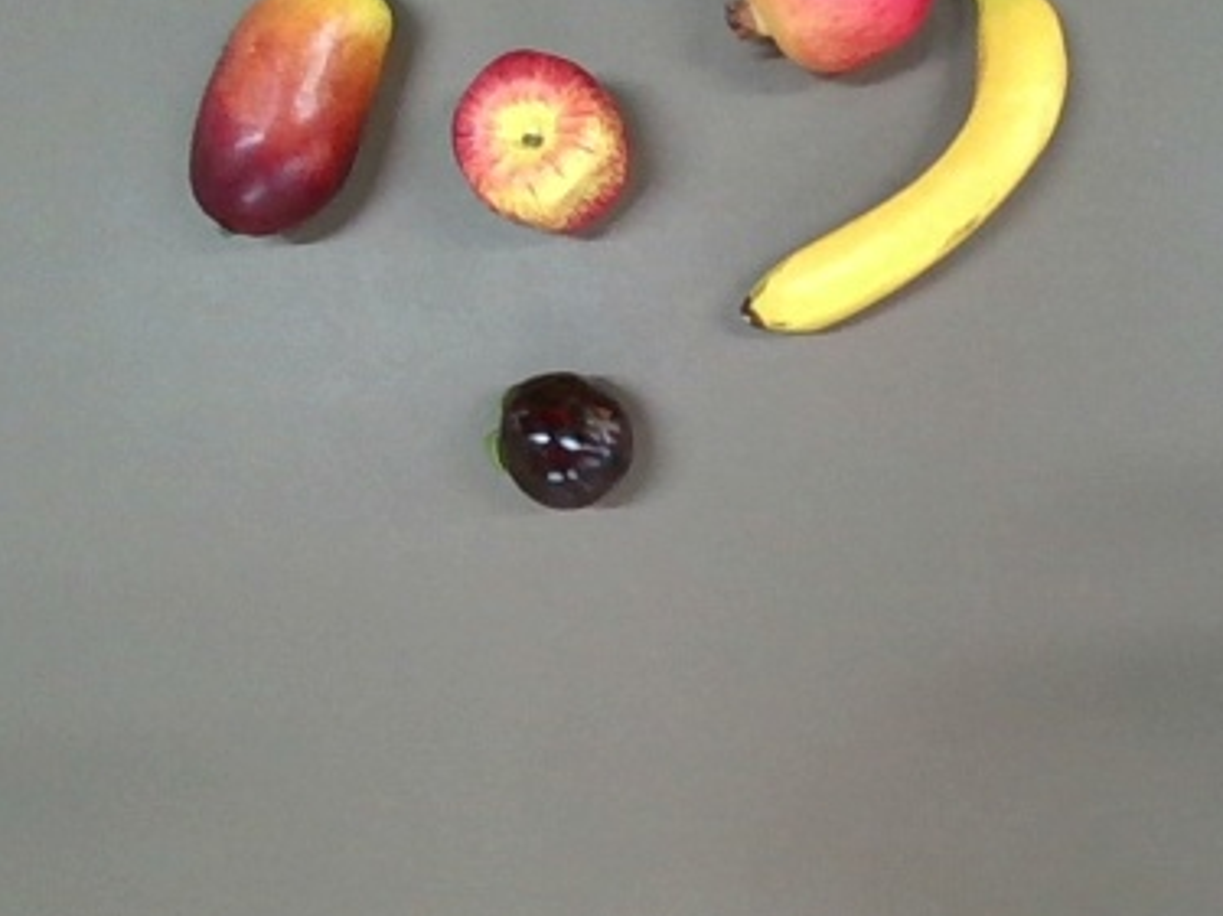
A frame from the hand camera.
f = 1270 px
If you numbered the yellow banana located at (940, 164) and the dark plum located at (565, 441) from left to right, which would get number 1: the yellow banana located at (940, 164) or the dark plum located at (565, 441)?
the dark plum

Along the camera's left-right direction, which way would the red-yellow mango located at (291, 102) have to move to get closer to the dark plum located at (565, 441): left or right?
right

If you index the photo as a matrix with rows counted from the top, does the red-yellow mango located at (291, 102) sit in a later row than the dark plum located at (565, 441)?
no

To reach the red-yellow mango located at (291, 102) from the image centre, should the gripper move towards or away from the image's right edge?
away from

